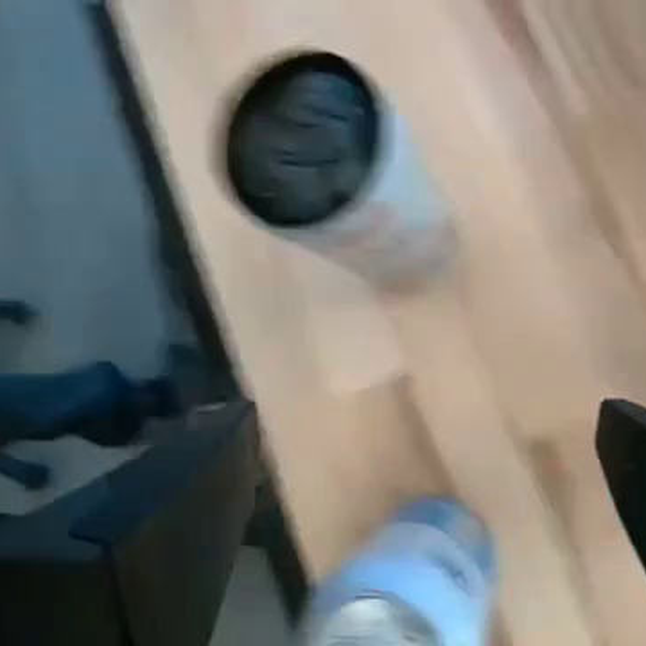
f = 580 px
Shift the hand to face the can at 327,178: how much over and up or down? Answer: left: 1.1 inches and up: 1.4 inches
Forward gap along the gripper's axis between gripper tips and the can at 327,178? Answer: about 3.2 inches
